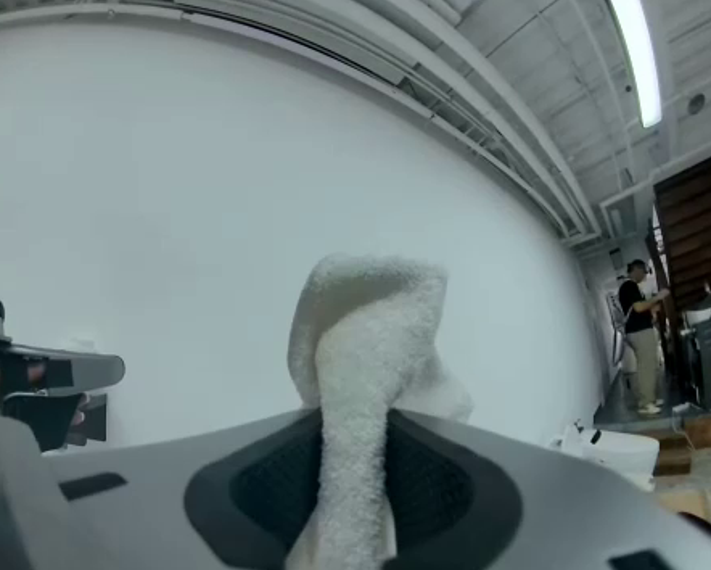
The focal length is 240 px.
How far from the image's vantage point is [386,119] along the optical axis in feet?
3.658

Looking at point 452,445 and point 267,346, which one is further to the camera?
point 267,346

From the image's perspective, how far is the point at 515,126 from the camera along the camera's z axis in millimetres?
1292

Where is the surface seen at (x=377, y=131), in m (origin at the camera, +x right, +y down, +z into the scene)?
(0.102, -0.721, 1.030)

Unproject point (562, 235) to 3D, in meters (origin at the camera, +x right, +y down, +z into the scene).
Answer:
(2.609, -0.636, 2.500)

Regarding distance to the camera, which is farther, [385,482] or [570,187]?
[570,187]

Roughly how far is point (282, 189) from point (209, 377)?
1.751 ft

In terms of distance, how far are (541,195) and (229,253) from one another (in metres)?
2.567

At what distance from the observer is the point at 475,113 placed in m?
1.253

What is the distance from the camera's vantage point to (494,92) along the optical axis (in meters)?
1.103

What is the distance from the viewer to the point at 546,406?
1.150m

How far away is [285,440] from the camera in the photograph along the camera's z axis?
0.072 meters

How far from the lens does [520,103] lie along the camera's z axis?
1.069 m

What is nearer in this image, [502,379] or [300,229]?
[300,229]

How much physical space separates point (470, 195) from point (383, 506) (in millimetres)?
1548

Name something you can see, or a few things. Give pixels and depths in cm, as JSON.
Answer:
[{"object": "cloth", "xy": [359, 425], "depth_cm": 9.3}]

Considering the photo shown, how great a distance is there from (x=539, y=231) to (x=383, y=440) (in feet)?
8.742

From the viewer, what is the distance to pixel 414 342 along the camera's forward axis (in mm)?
106
